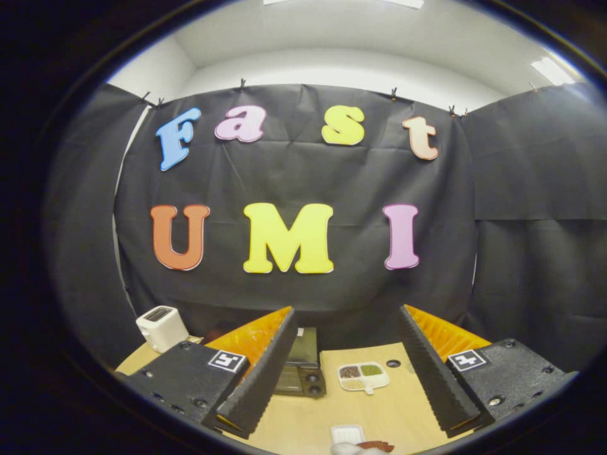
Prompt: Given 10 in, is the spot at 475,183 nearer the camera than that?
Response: no

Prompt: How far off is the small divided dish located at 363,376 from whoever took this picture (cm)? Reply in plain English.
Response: Seen from the camera, the small divided dish located at 363,376 lies at a depth of 46.7 cm.

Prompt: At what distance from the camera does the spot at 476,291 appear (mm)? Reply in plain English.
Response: The depth of the spot at 476,291 is 663 mm.

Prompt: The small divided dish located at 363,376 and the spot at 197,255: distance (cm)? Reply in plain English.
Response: The Euclidean distance from the small divided dish located at 363,376 to the spot at 197,255 measures 81.0 cm.

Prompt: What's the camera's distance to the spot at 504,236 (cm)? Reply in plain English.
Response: The spot at 504,236 lies at roughly 54.2 cm from the camera.

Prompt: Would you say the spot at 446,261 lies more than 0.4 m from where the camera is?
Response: yes

